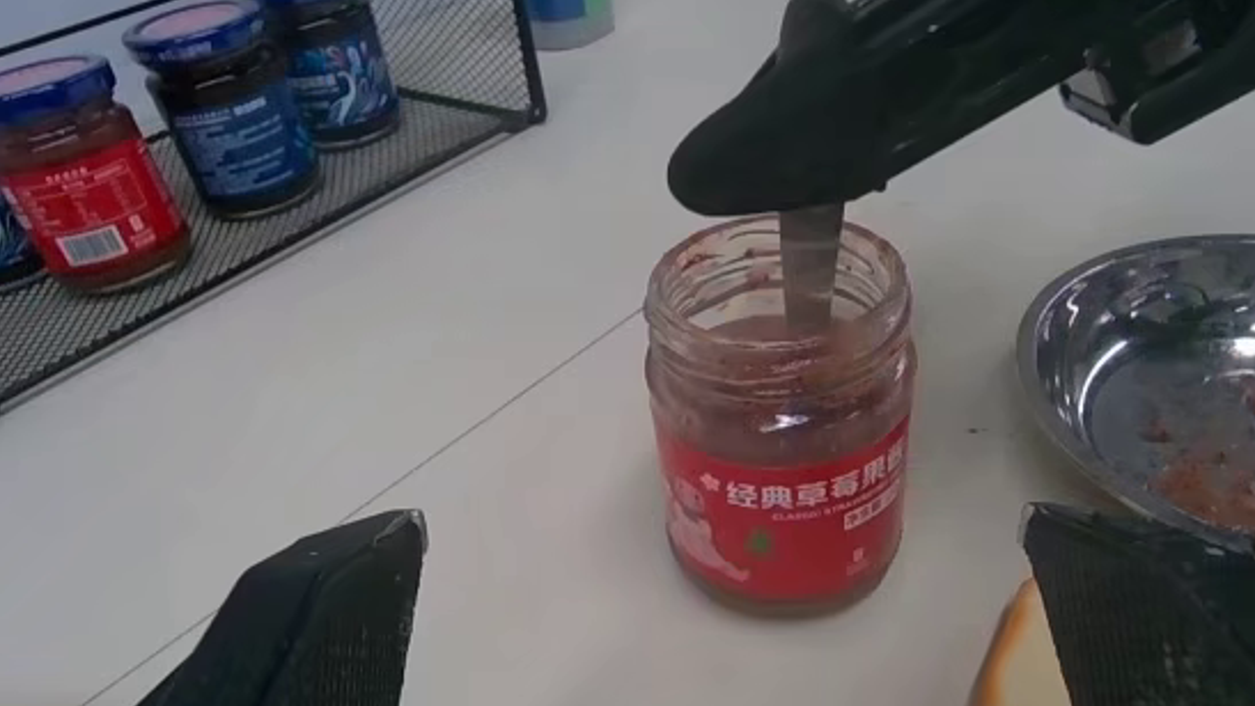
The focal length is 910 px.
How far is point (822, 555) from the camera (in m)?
0.196
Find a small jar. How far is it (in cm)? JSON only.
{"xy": [781, 427], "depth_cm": 17.3}
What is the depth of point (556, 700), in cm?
20.7
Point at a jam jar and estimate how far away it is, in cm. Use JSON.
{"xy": [216, 83], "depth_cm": 37.9}
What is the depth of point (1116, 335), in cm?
26.4
